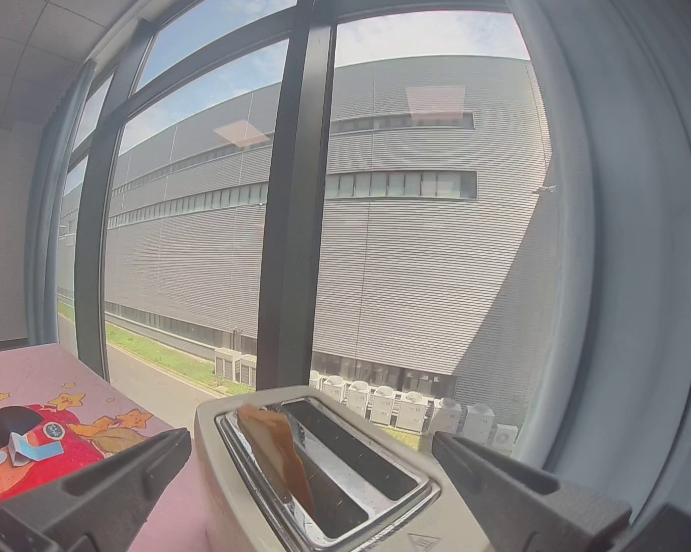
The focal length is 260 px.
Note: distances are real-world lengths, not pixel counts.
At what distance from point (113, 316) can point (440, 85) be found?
5.760 ft

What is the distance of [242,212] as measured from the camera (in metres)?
0.767

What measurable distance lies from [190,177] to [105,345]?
1.173m

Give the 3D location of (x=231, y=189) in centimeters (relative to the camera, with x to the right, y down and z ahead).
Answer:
(-36.3, -29.0, 78.1)

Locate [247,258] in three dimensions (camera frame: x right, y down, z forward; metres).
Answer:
(-0.298, -0.056, 0.759)

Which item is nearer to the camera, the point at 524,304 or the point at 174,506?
the point at 174,506

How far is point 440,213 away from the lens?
56.4cm

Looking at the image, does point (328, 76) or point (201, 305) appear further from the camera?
point (201, 305)

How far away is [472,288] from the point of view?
21.11 inches

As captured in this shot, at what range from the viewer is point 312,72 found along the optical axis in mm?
585

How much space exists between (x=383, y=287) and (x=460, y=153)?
1.170 feet

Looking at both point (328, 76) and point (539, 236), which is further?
point (328, 76)

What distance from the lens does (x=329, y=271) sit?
645 millimetres

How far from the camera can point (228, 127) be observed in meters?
0.799

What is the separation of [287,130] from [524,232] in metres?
0.576

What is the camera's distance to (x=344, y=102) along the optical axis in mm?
646

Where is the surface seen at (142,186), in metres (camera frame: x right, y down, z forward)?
(-0.933, -0.454, 0.973)

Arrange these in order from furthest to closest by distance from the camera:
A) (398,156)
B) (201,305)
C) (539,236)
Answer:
(201,305), (398,156), (539,236)

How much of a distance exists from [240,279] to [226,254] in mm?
102

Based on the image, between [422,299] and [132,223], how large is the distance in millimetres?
1297

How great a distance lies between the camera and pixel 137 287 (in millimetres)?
975

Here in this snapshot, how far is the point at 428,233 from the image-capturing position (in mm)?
570

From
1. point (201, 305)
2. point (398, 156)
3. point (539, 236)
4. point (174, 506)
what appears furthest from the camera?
point (201, 305)
